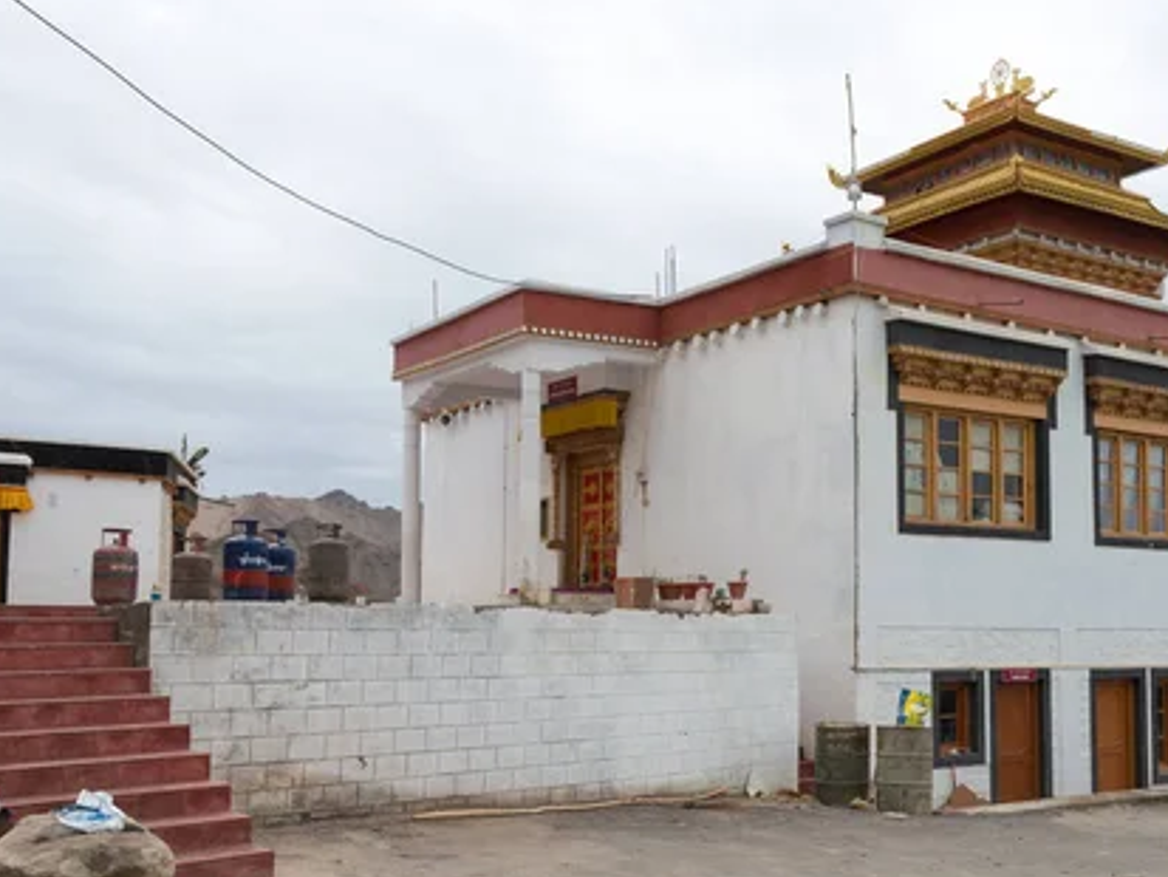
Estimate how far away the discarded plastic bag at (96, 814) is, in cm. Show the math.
Endpoints: (55, 812), (128, 817)
Physical size: about 34.3 cm
Size in the image = sqrt((128 - 55)^2 + (817 - 812)^2) = 73 px
Focal length: about 1320 px
Depth = focal length * physical size / size in the image = 1320 * 34.3 / 73 = 620.2 cm
